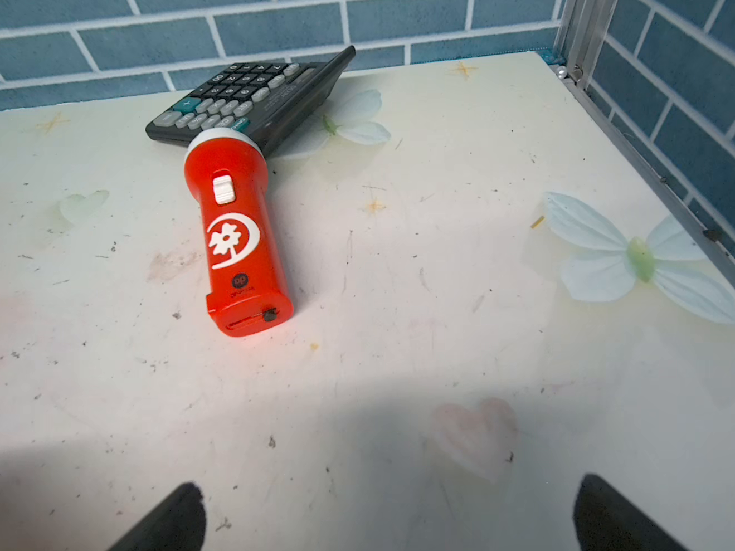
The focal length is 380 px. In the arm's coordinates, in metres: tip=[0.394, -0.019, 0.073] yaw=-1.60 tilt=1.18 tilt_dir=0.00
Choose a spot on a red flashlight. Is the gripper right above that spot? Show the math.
Red flashlight: at (249, 302)
Where the gripper would land: (386, 534)
Offset right in the image ≈ -0.062 m
Offset up in the image ≈ 0.081 m
Image right, in the arm's axes = (cos(yaw), sin(yaw)) = (cos(-1.60), sin(-1.60)) = (-0.029, -1.000)
Image up, in the arm's axes = (-sin(yaw), cos(yaw)) = (1.000, -0.029)
Move = offset right × image right + offset up × image up = -0.062 × (-0.029, -1.000) + 0.081 × (1.000, -0.029) = (0.083, 0.060) m
New position = tip + move = (0.394, -0.019) + (0.083, 0.060) = (0.477, 0.041) m
Distance to move = √(0.083² + 0.060²) = 0.102 m
Lined up (within 0.02 m)? 0.102 ≥ 0.02, so no
